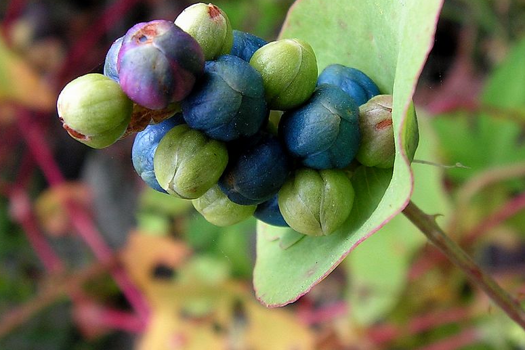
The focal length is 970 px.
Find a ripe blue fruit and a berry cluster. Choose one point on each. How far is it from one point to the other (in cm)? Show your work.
Ripe blue fruit: pixel (158, 63), depth ≈ 5.2 cm
Berry cluster: pixel (234, 120), depth ≈ 5.4 cm
Offset in the image plane ≈ 0.5 cm
Depth offset = 5.4 - 5.2 = 0.2 cm
Straight-line distance = sqrt(offset in the image plane^2 + depth offset^2) = sqrt(0.5^2 + 0.2^2) = 0.5 cm
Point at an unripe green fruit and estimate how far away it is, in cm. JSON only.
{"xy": [316, 200], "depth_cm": 5.7}
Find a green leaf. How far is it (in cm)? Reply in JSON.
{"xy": [387, 52], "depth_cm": 6.2}
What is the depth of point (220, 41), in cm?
5.6
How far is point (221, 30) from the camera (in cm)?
5.6
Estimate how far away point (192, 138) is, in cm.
5.5
